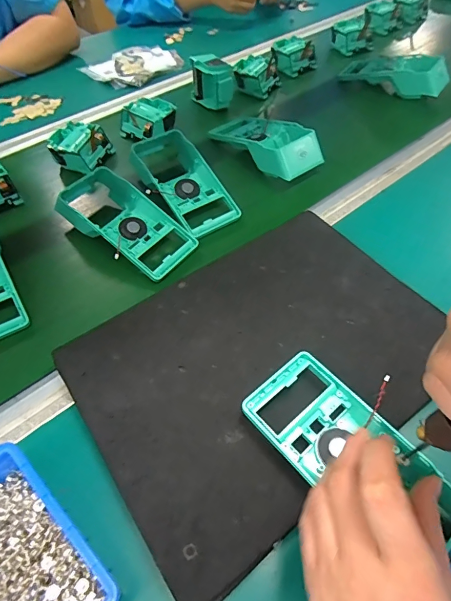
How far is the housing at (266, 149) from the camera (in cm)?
59.7
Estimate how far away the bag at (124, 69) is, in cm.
76.9
